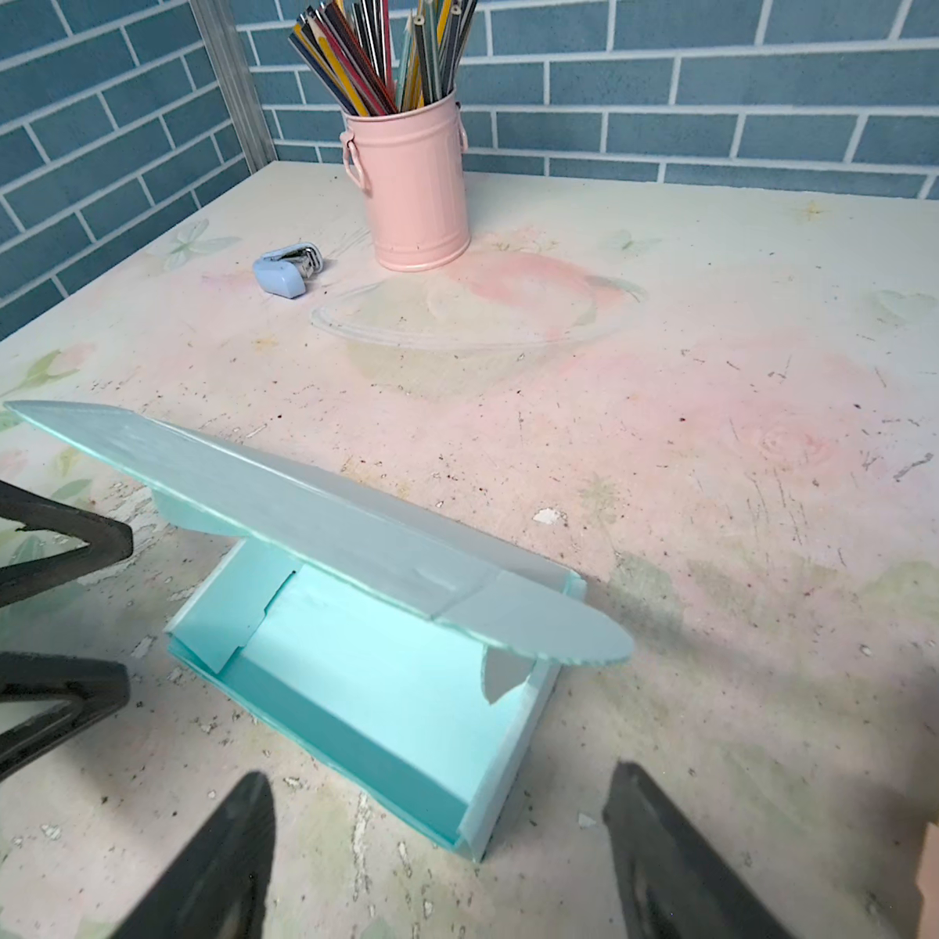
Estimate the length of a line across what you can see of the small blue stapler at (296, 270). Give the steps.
Physical size ≈ 6.4 cm
Opposite edges: (258, 282), (323, 262)
Size in pixels = sqrt((323 - 258)^2 + (282 - 262)^2) = 68 px
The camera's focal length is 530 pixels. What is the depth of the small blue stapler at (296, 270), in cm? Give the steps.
Depth = focal length * physical size / size in pixels = 530 * 6.4 / 68 = 49.9 cm
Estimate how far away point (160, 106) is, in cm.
66.0
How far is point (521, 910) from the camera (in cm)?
18.6
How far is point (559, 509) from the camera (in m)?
0.29
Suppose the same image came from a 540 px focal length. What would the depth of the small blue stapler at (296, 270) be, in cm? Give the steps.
Depth = focal length * physical size / size in pixels = 540 * 6.4 / 68 = 50.8 cm
